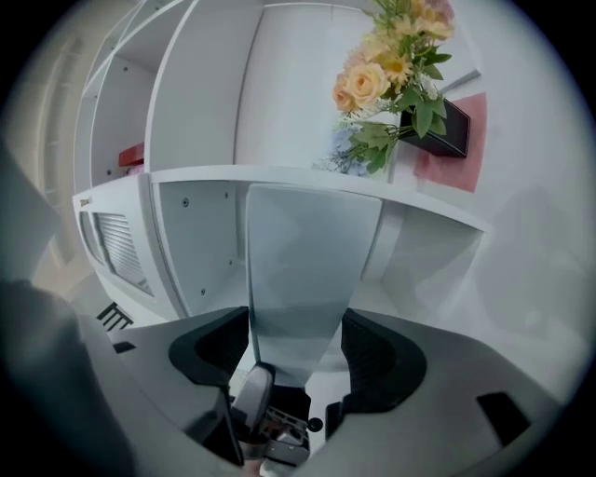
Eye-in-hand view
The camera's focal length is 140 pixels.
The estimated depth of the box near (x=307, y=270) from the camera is 68 millimetres.
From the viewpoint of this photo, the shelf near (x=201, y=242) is 249 millimetres away.
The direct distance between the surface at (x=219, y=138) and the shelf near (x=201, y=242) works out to 239 millimetres.
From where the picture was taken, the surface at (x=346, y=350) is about 72 millimetres away.
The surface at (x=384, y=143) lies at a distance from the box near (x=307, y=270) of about 277 millimetres.
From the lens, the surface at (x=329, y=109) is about 274 millimetres away.
